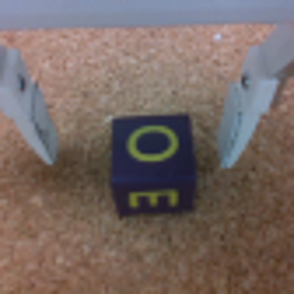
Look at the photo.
The purple block seen at (155, 166): how wide? Report lengths in centimetres. Answer in JSON. -> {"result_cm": 3.2}
How far does the camera sit from the purple block seen at (155, 166)? Report lengths in centimetres. Answer in JSON. -> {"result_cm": 14.6}
